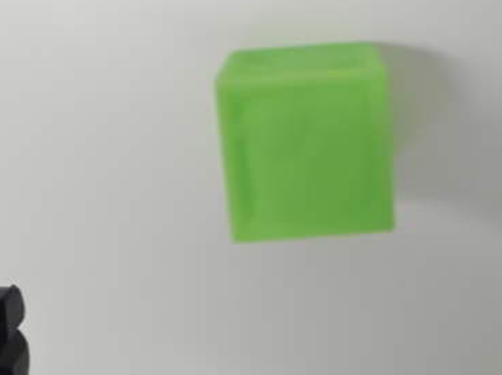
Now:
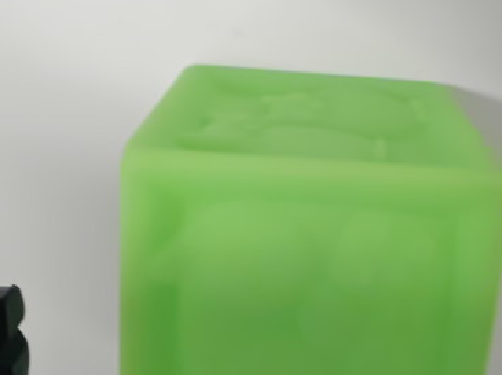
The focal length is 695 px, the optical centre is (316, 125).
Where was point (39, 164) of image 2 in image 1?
[158, 118]
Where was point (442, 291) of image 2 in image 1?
[366, 126]
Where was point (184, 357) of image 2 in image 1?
[253, 176]
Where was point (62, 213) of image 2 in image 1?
[174, 145]
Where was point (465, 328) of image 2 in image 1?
[380, 142]
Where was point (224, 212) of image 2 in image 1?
[262, 103]
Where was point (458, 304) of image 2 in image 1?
[375, 131]
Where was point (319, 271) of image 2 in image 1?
[309, 125]
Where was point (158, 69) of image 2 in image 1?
[215, 56]
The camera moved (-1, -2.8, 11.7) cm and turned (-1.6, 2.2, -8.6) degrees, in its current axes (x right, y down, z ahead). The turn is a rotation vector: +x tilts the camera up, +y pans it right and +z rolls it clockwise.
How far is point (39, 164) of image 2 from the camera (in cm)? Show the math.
Same point in image 1: (158, 118)
Lens distortion: small
Corrected for the turn = (158, 118) rotated by (1.6, -2.2, 8.6) degrees = (134, 73)
Parallax in x = 134 - 39 = 95 px
Pixels from centre = 134 - 316 = -182 px
Depth = (focal length * move right - pixels from centre * move ahead) / parallax = (695 * (-1) - (-182) * 11.7) / 95 = (-695 - (-2129.4)) / 95 = 1434.4 / 95 = 15.1 cm
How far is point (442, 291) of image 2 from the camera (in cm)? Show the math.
Same point in image 1: (366, 126)
Lens distortion: small
Corrected for the turn = (366, 126) rotated by (1.6, -2.2, 8.6) degrees = (340, 112)
Parallax in y = 112 - 291 = -179 px
Pixels from centre = 112 - 125 = -13 px
Depth = (focal length * move down - pixels from centre * move ahead) / parallax = (695 * (-2.8) - (-13) * 11.7) / (-179) = (-1946 - (-152.1)) / (-179) = -1793.9 / (-179) = 10.0 cm
